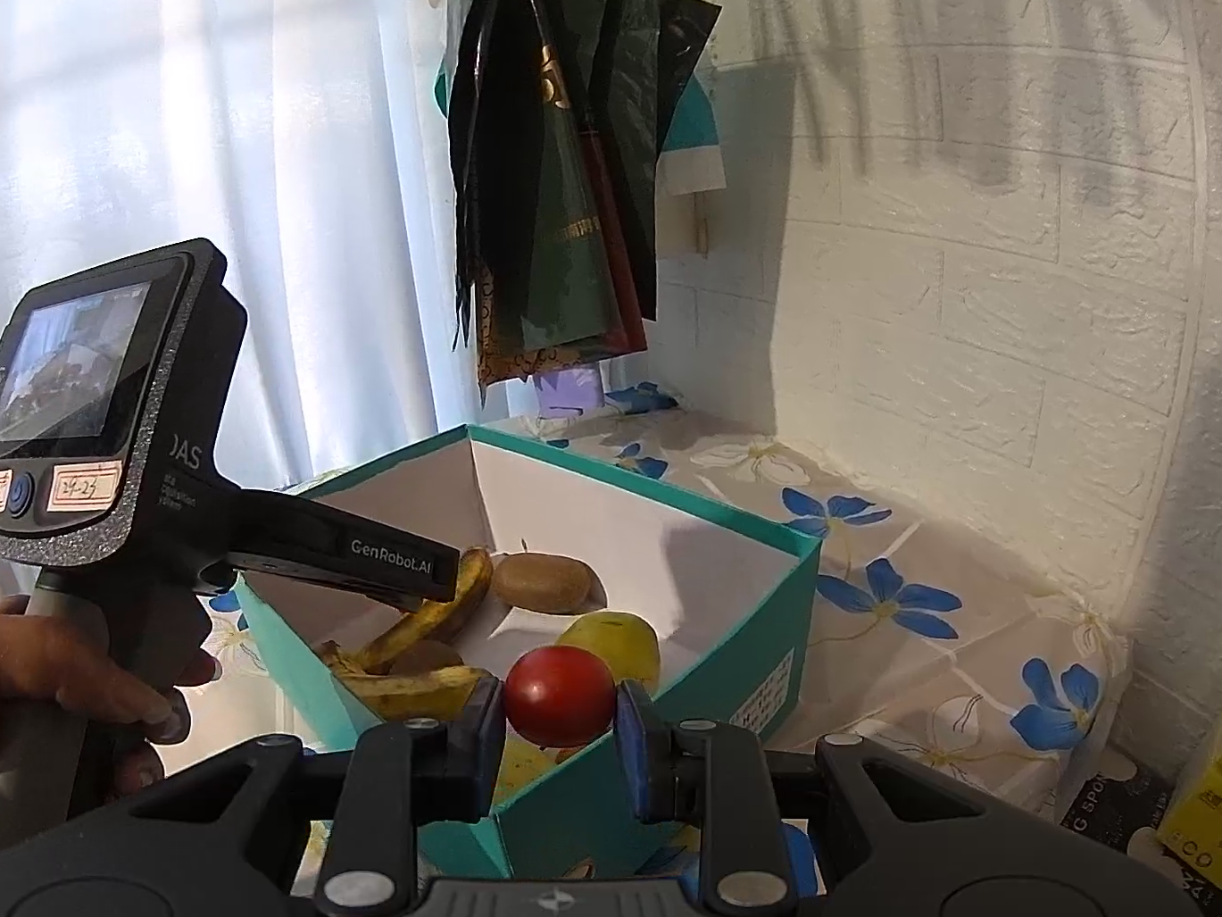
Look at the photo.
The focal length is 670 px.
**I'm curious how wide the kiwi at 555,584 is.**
My estimate is 39 millimetres.

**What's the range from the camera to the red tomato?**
I'd say 132 millimetres.

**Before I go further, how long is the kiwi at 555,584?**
67 millimetres or so.

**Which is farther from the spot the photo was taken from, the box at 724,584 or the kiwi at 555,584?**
The kiwi sits farther back.

